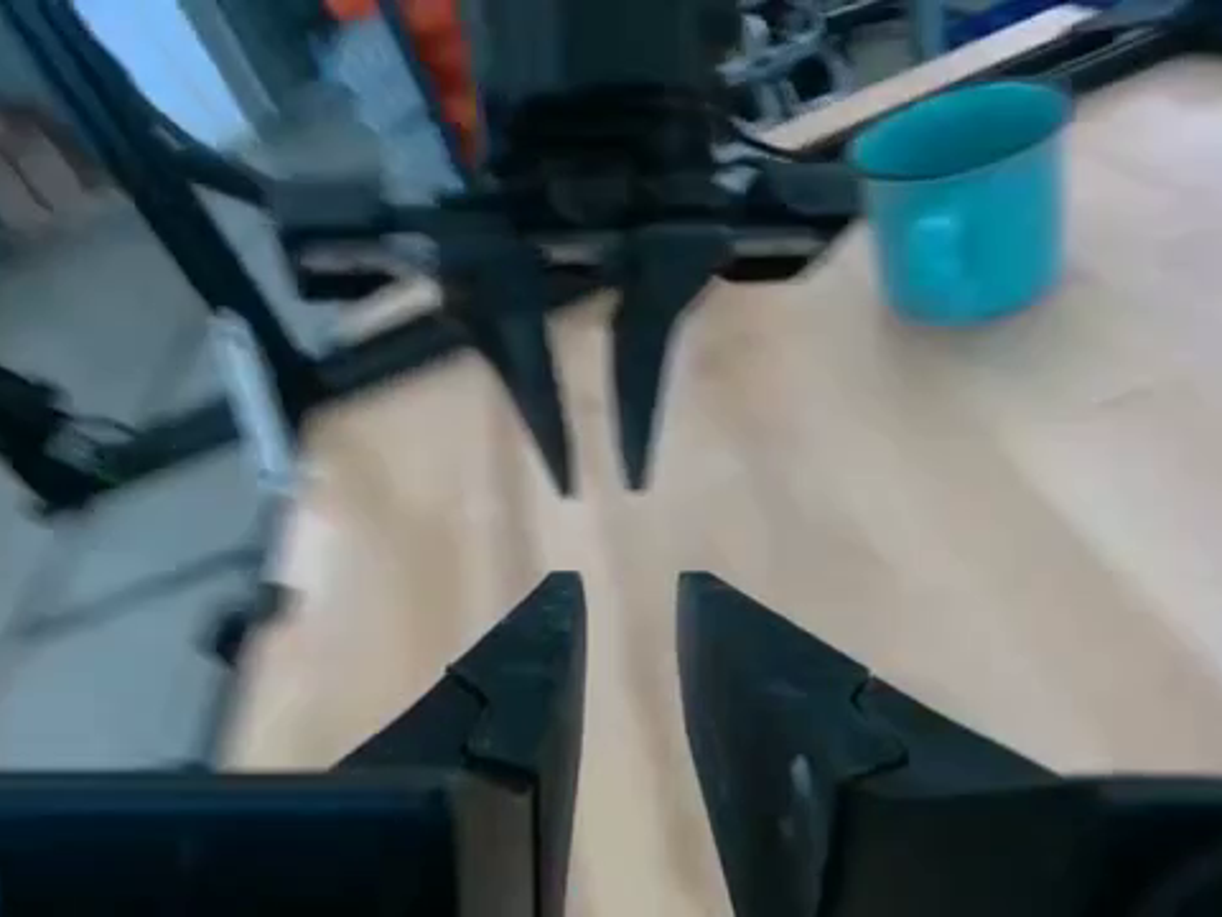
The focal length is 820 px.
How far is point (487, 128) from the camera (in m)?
0.253
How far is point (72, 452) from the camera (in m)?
0.725
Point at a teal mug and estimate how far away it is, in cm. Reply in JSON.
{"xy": [986, 276], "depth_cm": 43.6}
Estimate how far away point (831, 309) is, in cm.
52.2
